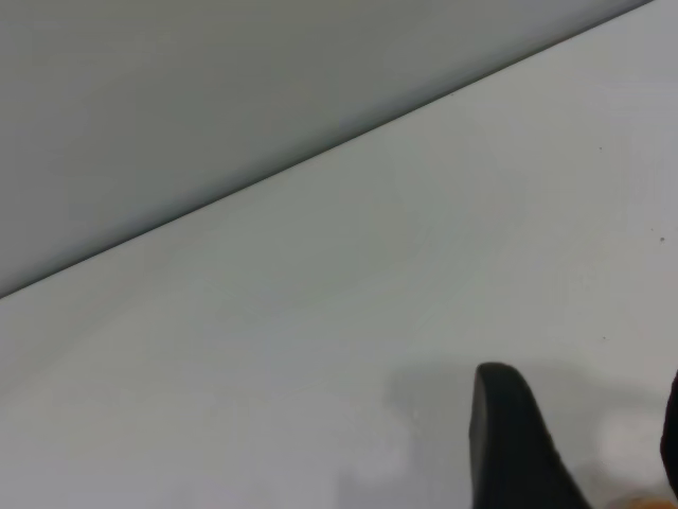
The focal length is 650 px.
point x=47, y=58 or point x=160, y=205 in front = point x=47, y=58
